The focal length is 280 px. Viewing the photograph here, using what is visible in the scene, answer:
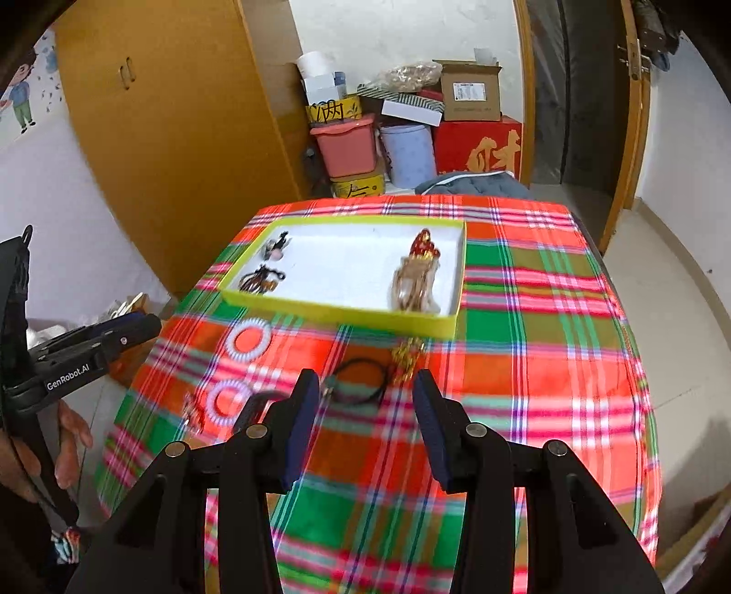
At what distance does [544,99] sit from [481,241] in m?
1.536

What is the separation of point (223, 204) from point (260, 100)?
0.365m

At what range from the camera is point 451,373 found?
0.738 ft

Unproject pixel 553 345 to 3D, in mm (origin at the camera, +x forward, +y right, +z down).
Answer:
(217, 175, 35)

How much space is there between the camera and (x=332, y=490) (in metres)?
0.177

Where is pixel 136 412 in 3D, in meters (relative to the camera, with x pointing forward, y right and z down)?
(0.247, -0.283, 0.131)

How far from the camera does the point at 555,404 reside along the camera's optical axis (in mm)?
182

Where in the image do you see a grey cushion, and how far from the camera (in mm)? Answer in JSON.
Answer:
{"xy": [475, 185], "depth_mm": 833}

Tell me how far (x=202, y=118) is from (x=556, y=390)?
937 mm

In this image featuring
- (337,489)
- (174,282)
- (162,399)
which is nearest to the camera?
(337,489)

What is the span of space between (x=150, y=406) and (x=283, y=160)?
2.280ft

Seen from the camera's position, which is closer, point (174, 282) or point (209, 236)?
point (209, 236)

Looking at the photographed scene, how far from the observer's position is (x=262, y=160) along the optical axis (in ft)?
2.257

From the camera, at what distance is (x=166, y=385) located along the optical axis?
0.268 metres

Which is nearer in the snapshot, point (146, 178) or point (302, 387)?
point (302, 387)

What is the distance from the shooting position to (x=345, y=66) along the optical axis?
0.850 m

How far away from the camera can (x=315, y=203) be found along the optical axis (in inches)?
18.92

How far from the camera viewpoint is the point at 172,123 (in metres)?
0.549
